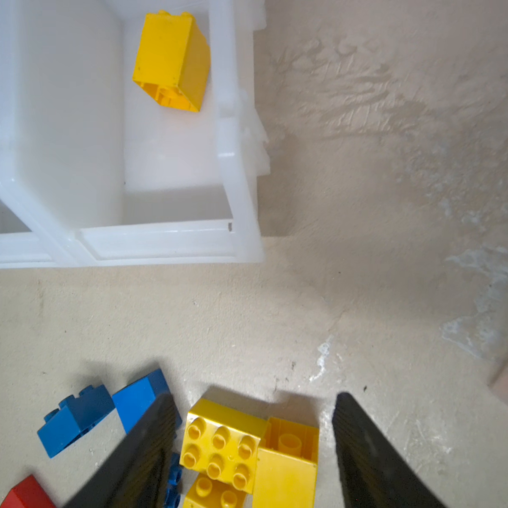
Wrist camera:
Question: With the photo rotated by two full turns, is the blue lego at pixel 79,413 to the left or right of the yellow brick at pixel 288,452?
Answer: left

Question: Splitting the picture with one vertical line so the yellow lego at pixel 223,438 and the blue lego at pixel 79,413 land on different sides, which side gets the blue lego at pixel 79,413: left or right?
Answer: left

